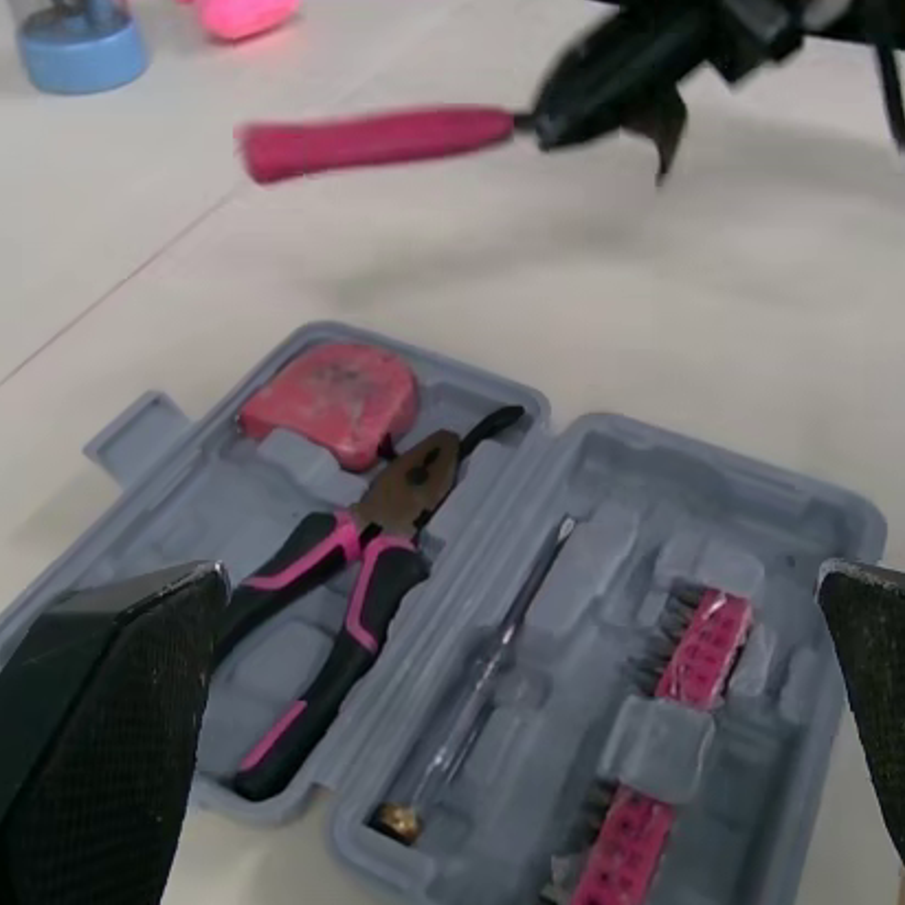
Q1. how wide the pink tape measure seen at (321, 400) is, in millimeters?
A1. ~61 mm

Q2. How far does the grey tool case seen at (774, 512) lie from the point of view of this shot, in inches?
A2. ~12.6 in

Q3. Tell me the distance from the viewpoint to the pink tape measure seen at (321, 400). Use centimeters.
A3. ~34.5 cm

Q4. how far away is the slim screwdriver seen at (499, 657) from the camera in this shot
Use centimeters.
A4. ~28.0 cm

